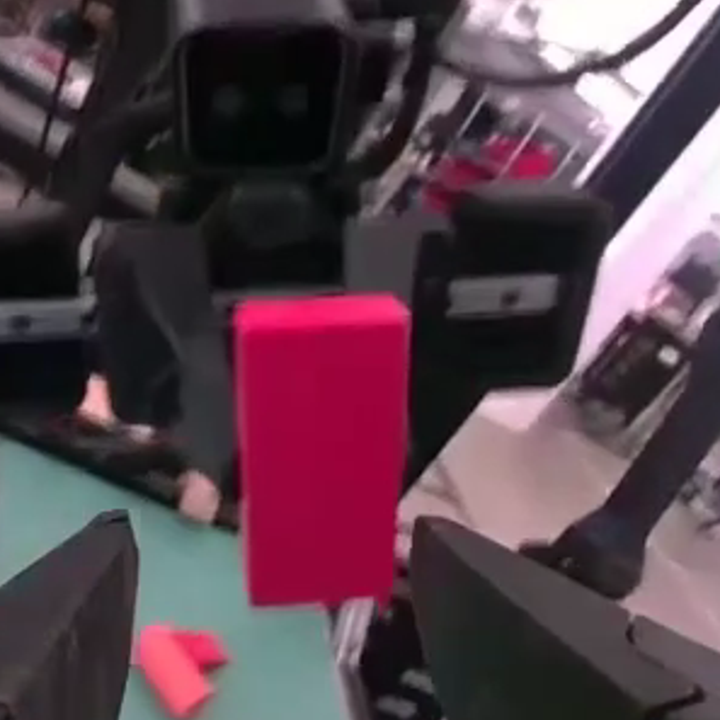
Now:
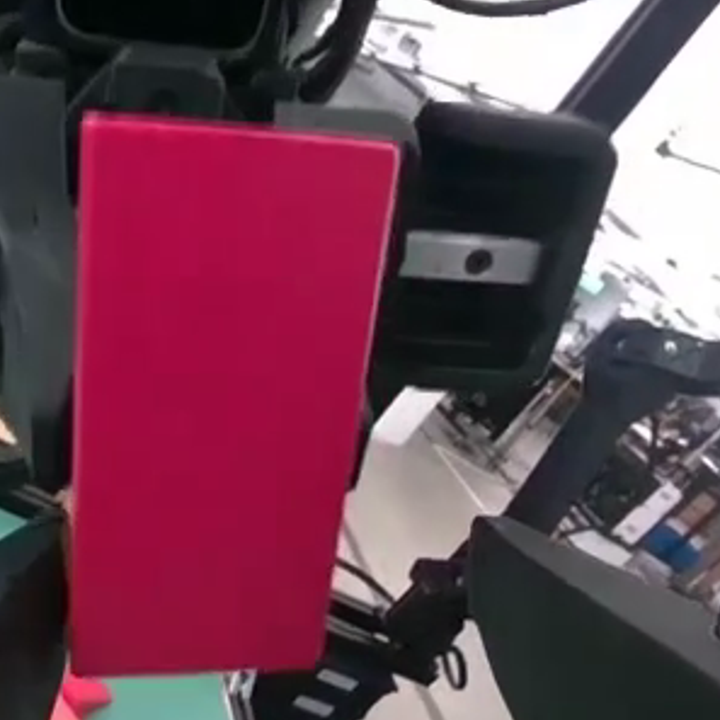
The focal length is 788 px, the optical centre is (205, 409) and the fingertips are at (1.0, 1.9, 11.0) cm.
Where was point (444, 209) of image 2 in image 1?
[480, 259]
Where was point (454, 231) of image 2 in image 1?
[489, 275]
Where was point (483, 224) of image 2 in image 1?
[513, 268]
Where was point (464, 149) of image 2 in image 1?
[489, 222]
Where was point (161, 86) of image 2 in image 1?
[262, 210]
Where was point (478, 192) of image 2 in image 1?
[506, 246]
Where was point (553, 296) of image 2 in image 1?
[569, 322]
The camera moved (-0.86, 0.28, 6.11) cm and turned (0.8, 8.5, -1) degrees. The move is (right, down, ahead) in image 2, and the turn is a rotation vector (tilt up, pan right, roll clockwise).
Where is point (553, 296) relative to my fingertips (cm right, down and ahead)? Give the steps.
Match in image 1: (569, 322)
Lens distortion: small
Corrected for the turn = (569, 322) rotated by (-0.8, -8.5, 1) degrees = (436, 343)
Parallax in x = 436 - 553 = -117 px
Pixels from centre = 436 - 205 = 231 px
Depth = (focal length × move right - pixels from centre × move ahead) / parallax = (788 × (-0.86) - 231 × 6.11) / (-117) = (-677.68 - 1411.41) / (-117) = -2089.09 / (-117) = 17.9 cm
Right of the camera = (x - centre x) × depth / focal length = (553 - 205) × 17.9 / 788 = 7.9 cm
Down from the camera = (y - centre y) × depth / focal length = (296 - 409) × 17.9 / 788 = -2.6 cm
From the fingertips = (right, down, depth) - fingertips = (7.9, -2.6, 17.9) - (1.0, 1.9, 11.0) = (6.9, -4.5, 6.9) cm
Between the fingers? no
